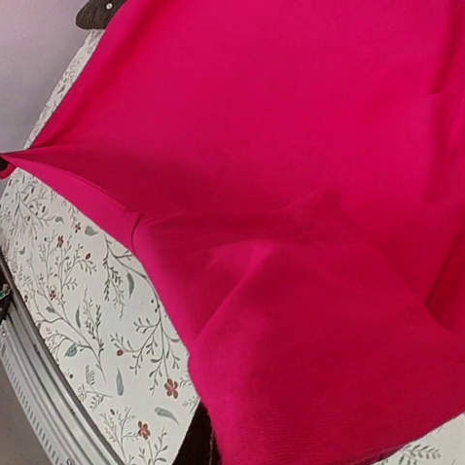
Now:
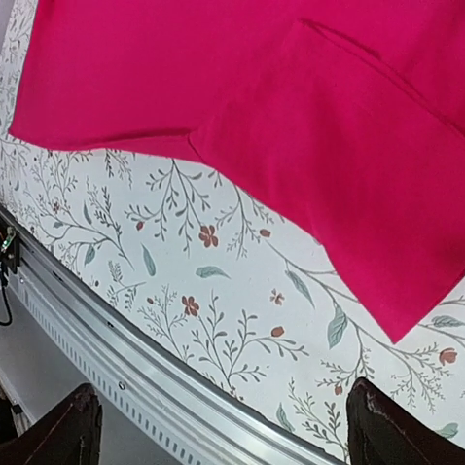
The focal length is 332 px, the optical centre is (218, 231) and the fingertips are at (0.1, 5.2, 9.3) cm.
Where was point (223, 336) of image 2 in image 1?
[163, 461]
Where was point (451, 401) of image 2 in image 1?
out of view
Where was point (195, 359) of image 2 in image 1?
out of view
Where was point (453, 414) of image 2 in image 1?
out of view
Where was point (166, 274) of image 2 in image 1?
[131, 400]
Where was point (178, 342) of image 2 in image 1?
[126, 451]
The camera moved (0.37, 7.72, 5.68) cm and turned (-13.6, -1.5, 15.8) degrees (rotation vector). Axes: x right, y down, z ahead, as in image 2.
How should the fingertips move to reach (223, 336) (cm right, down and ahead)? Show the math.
In image 1: (163, 461)
Lens distortion: too large to triangulate
Depth by eye ~ 25.4 cm
Right of the camera ~ 0.4 cm
Down from the camera ~ 8.3 cm
Offset = (right, down, depth) - fingertips = (0.4, 8.3, 25.4) - (0.1, 5.2, 9.3) = (0.3, 3.1, 16.1) cm
Would closing now pinch that exact spot? no
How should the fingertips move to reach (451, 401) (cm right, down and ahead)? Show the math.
In image 1: out of view, so can't triangulate
Depth by eye ~ 15.5 cm
Right of the camera ~ 14.8 cm
Down from the camera ~ 10.7 cm
Offset = (right, down, depth) - fingertips = (14.8, 10.7, 15.5) - (0.1, 5.2, 9.3) = (14.7, 5.5, 6.2) cm
Would closing now pinch that exact spot? no
